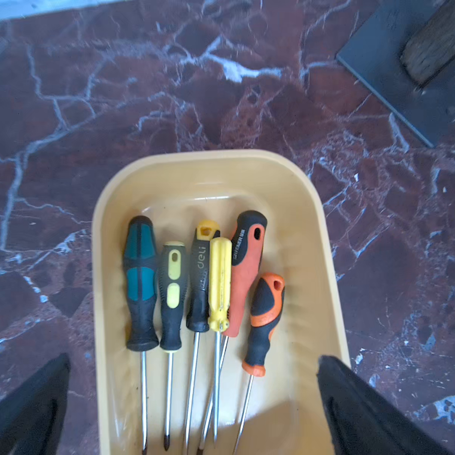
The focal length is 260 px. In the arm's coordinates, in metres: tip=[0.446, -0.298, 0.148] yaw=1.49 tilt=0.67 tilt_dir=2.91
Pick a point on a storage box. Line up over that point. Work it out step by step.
Storage box: at (317, 275)
Going straight down, the gripper lands at: (175, 320)
Offset right in the picture ≈ 0.104 m
Offset up in the picture ≈ 0.033 m
Picture right, in the arm's axes = (cos(yaw), sin(yaw)) = (cos(1.49), sin(1.49)) = (0.081, 0.997)
Picture up, in the arm's axes = (-sin(yaw), cos(yaw)) = (-0.997, 0.081)
Move = offset right × picture right + offset up × picture up = 0.104 × (0.081, 0.997) + 0.033 × (-0.997, 0.081) = (-0.024, 0.106) m
Target = tip + move = (0.446, -0.298) + (-0.024, 0.106) = (0.422, -0.192) m
Distance to move = √((-0.024)² + 0.106²) = 0.109 m
Lined up before moving (within 0.02 m)? 0.109 ≥ 0.02, so no
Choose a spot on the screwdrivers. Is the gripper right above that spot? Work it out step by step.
Screwdrivers: at (199, 299)
Going straight down, the gripper lands at: (175, 320)
Offset right in the picture ≈ 0.020 m
Offset up in the picture ≈ 0.016 m
Picture right, in the arm's axes = (cos(yaw), sin(yaw)) = (cos(1.49), sin(1.49)) = (0.081, 0.997)
Picture up, in the arm's axes = (-sin(yaw), cos(yaw)) = (-0.997, 0.081)
Move = offset right × picture right + offset up × picture up = 0.020 × (0.081, 0.997) + 0.016 × (-0.997, 0.081) = (-0.014, 0.021) m
Target = tip + move = (0.446, -0.298) + (-0.014, 0.021) = (0.432, -0.277) m
Distance to move = √((-0.014)² + 0.021²) = 0.025 m
Lined up (within 0.02 m)? 0.025 ≥ 0.02, so no
